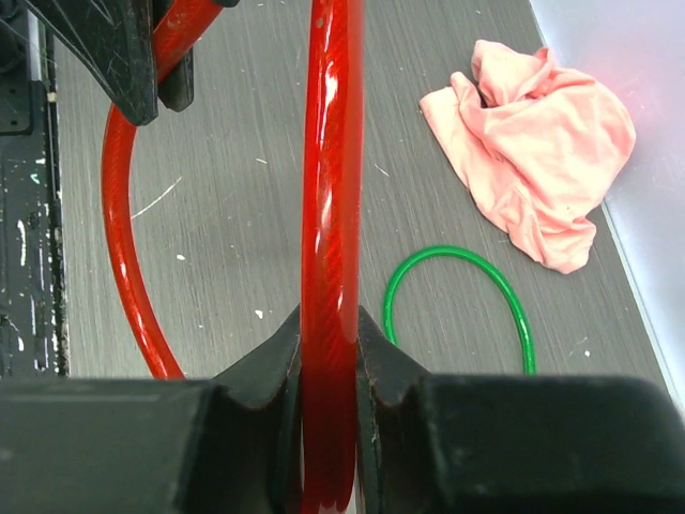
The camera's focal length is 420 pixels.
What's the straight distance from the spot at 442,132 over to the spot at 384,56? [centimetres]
14.4 centimetres.
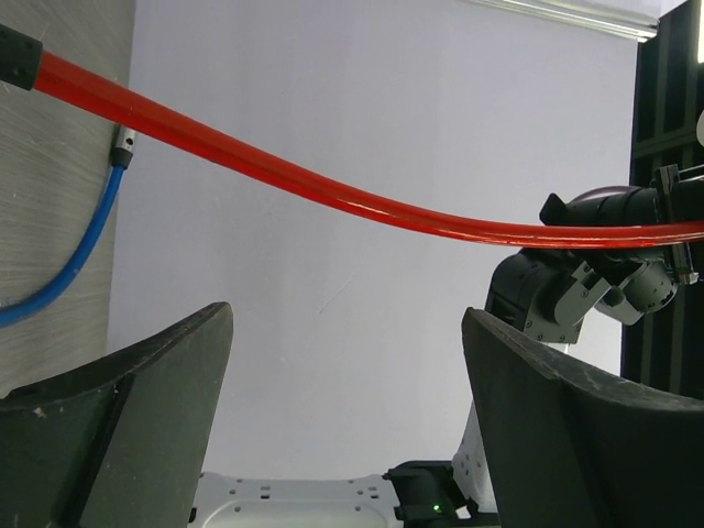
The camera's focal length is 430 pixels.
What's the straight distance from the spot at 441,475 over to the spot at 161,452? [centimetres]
41.4 centimetres.
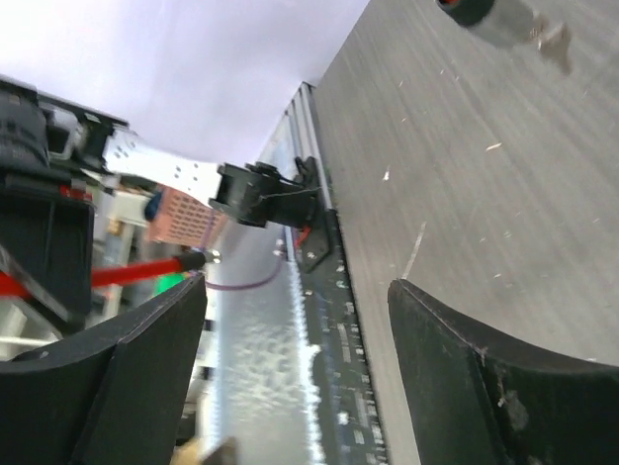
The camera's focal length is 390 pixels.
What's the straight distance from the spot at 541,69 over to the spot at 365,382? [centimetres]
33.5 centimetres.
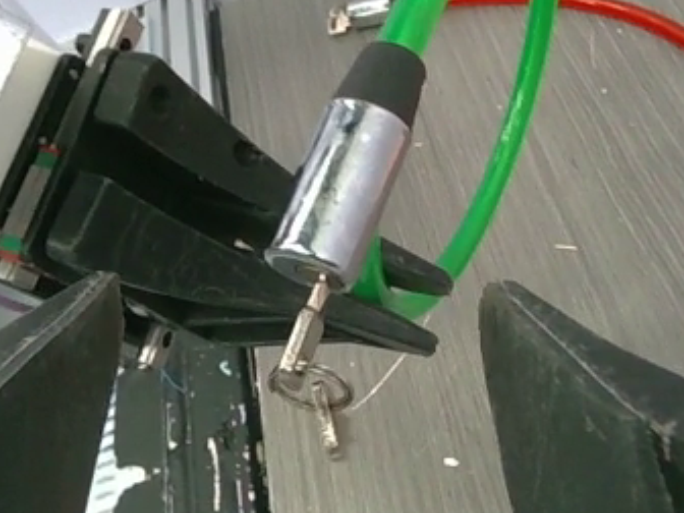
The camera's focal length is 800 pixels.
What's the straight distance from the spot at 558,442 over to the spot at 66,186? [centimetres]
13.9 centimetres.
